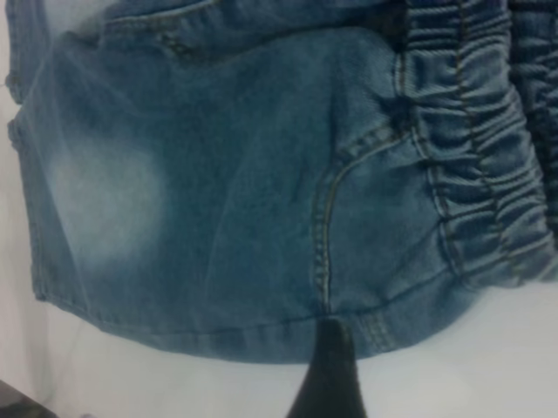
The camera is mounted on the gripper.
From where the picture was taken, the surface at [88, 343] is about 19.4 in away.
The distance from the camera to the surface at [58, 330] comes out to 21.1 in.
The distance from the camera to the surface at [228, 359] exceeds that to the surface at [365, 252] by 3.7 in.
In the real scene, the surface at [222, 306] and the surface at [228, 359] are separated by 1.5 in, point to point.
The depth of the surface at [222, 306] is 13.1 in.
